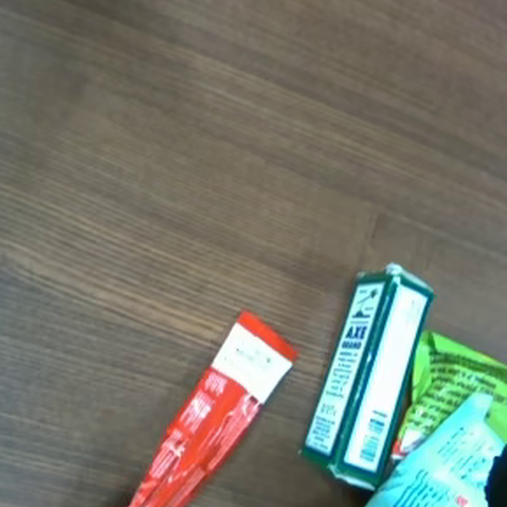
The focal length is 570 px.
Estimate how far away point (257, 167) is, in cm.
28.8
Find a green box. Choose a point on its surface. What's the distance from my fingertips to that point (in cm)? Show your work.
Where the fingertips would meet: pixel (204, 476), depth ≈ 9.5 cm
Green box: pixel (355, 423), depth ≈ 24.9 cm
Ahead = object depth - fingertip depth = 24.9 - 9.5 = 15.4 cm
Right of the fingertips ≈ 6.4 cm
Down from the fingertips ≈ 3.1 cm
Total distance = √(ahead² + right² + down²) = √(15.4² + 6.4² + 3.1²) = 17.0 cm
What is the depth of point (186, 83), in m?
0.28
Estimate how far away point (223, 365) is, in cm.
26.4
